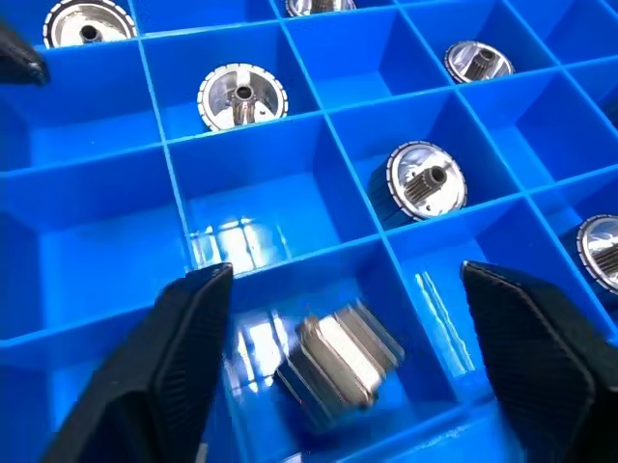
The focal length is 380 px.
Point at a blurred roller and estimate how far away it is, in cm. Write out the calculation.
Position in the image: (338, 362)
Edges: (295, 396), (383, 327)
Span in the image = sqrt((383 - 295)^2 + (396 - 327)^2) = 112 px
True span: about 3.3 cm
Distance = focal length * true span / span in the image = 380 * 3.3 / 112 = 11.2 cm
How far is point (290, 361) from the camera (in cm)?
11.2
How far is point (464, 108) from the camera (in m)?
0.15
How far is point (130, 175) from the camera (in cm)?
13.2
